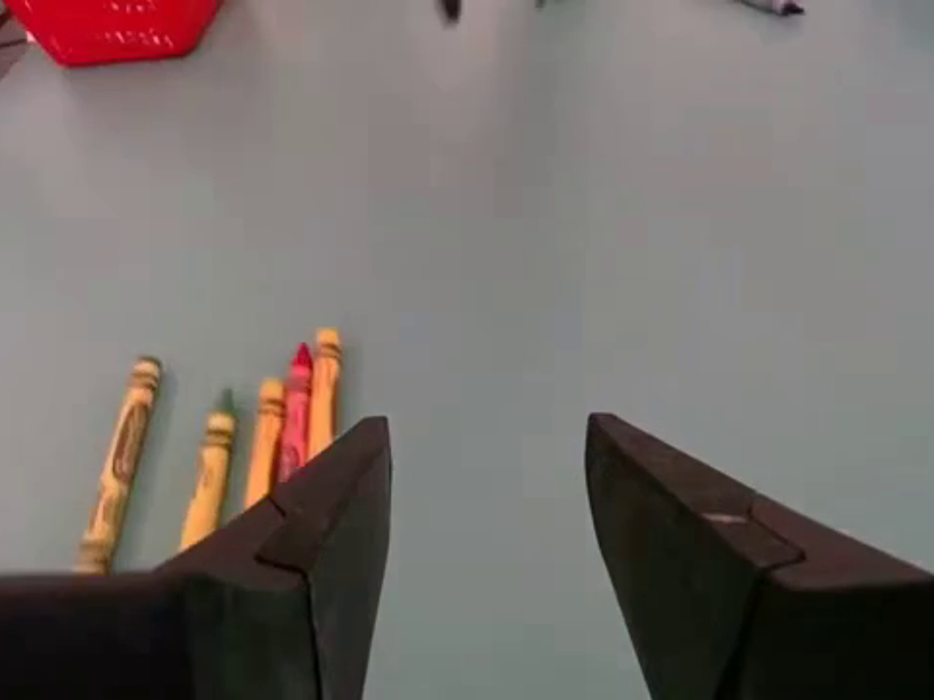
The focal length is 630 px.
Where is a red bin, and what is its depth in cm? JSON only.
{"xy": [86, 30], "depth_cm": 37.5}
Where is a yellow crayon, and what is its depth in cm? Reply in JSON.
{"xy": [121, 465], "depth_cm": 19.5}
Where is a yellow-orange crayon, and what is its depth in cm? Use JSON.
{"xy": [220, 424], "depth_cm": 20.0}
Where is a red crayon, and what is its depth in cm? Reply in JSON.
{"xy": [294, 440], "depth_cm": 19.2}
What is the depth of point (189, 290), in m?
0.25
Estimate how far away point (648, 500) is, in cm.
8.1
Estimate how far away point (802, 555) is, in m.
0.06
